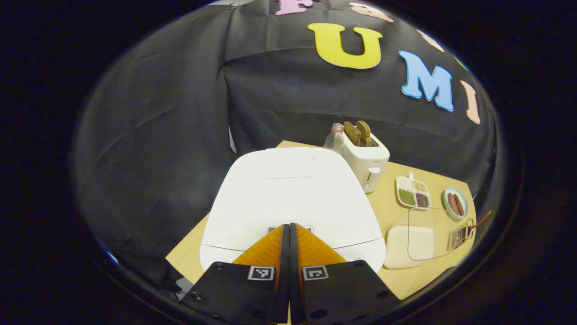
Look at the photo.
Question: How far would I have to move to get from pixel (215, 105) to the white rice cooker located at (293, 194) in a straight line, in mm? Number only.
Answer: 781

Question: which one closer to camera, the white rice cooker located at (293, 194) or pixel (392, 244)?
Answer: white rice cooker located at (293, 194)

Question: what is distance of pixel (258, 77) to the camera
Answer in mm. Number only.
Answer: 628

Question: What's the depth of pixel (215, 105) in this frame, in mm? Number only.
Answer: 688

